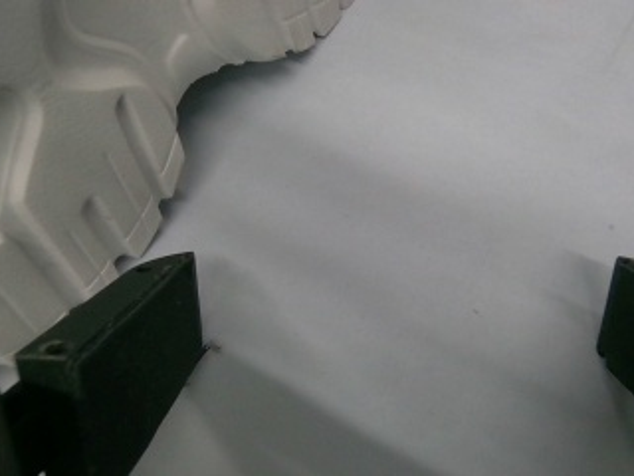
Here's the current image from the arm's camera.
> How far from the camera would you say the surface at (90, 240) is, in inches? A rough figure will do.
5 inches
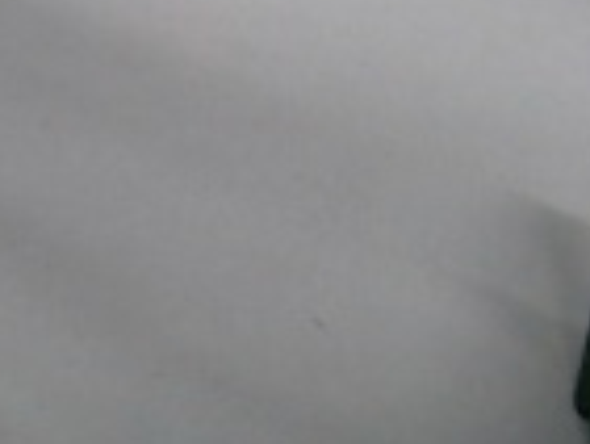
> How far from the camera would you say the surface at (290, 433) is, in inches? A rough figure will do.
5 inches
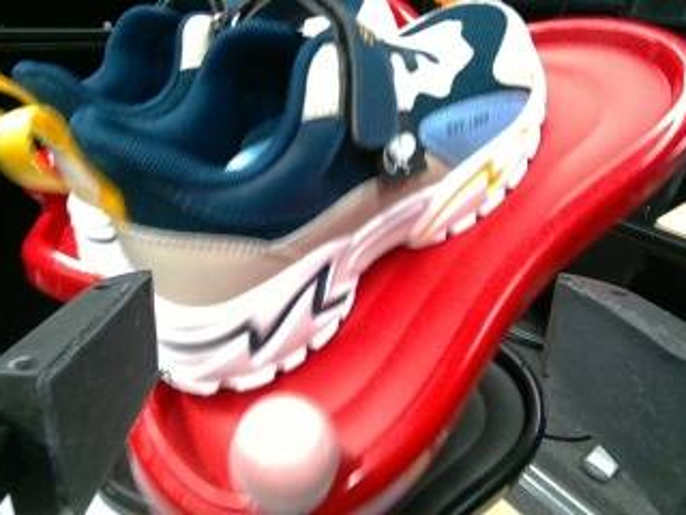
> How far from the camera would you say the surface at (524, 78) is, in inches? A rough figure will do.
8 inches
